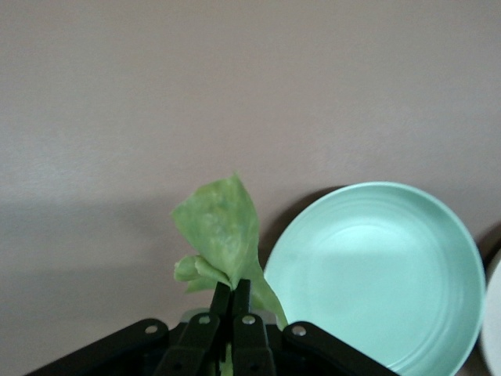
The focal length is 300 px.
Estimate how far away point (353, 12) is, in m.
0.276
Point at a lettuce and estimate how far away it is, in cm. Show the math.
Location: (221, 236)
Opposite edges: (174, 275), (257, 251)
Apparent span = √((257 − 174)² + (275 − 251)²) = 86 px
Physical span ≈ 4.6 cm
Depth = focal length × physical span ÷ apparent span = 300 × 4.6 ÷ 86 = 16.0 cm
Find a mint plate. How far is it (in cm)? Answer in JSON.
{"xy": [376, 274], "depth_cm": 27.5}
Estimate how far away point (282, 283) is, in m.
0.265
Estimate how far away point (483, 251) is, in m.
0.293
